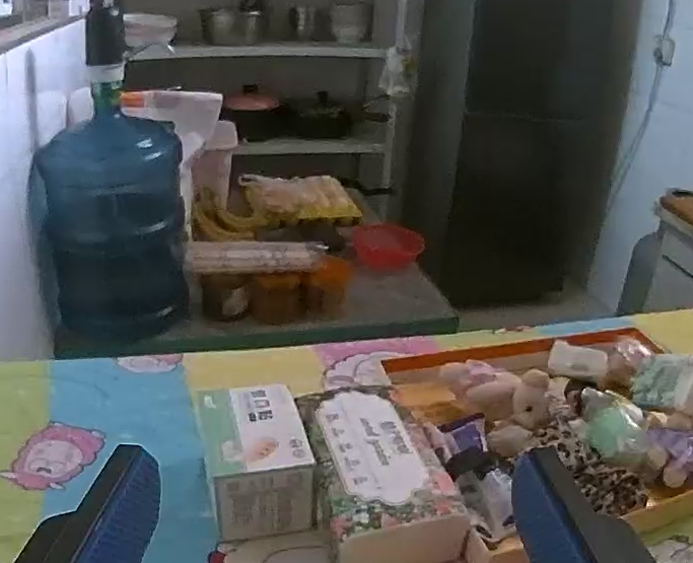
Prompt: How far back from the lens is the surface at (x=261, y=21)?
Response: ~205 centimetres

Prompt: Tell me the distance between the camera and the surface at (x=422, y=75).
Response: ~237 centimetres

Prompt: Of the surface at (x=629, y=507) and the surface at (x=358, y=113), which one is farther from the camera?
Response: The surface at (x=358, y=113)

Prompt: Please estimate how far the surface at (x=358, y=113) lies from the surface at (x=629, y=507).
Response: ~199 centimetres

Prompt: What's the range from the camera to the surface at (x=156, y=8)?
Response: ~211 centimetres

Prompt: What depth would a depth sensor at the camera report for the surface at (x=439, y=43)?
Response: ~218 centimetres

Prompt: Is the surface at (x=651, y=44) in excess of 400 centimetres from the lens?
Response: No

